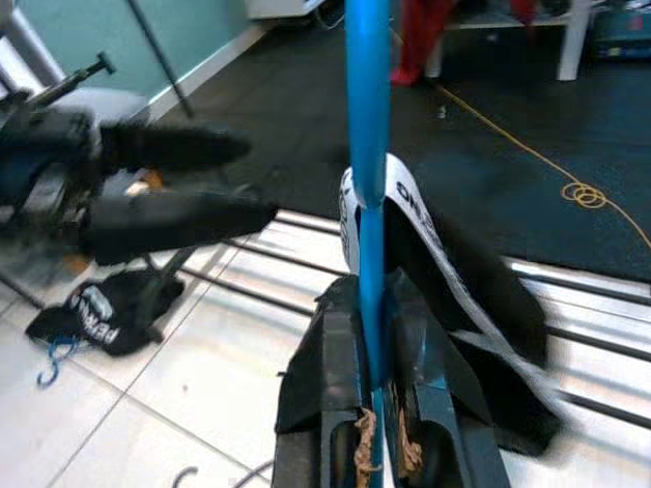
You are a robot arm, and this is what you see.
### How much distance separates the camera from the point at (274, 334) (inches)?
Approximately 38.1 in.

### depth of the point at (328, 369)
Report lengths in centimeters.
Approximately 6.7 cm.

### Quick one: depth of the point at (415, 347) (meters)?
Approximately 0.071 m.

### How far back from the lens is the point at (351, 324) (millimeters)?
Approximately 76 mm.

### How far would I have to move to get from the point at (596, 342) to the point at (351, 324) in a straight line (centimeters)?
Approximately 75.2 cm.

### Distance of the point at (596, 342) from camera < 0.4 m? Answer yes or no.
No.

